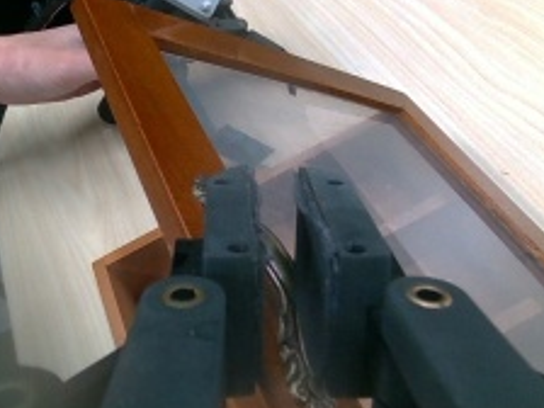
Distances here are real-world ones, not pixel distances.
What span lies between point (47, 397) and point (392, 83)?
1.226 feet

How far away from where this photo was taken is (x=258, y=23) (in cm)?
45.9

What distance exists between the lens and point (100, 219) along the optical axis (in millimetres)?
373

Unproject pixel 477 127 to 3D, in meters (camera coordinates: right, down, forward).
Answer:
(0.135, -0.051, 0.360)

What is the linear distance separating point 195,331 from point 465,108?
1.133 feet

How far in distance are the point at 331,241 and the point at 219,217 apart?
20 mm

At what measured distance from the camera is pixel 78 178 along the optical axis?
1.308 feet

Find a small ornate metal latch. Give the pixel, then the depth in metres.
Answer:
(285, 309), 0.108 metres

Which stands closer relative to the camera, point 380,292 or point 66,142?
point 380,292

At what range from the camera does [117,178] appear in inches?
15.43

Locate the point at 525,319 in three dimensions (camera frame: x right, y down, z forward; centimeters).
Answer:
(10.9, 5.0, 24.0)

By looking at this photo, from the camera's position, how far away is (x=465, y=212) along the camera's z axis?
0.280 meters

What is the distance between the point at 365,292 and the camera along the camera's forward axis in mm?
81

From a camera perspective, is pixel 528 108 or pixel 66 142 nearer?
pixel 528 108

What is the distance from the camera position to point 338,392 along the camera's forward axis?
8.7 centimetres

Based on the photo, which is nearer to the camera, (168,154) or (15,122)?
(168,154)

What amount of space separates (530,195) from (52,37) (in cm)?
31.9

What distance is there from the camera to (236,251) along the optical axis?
0.083 m
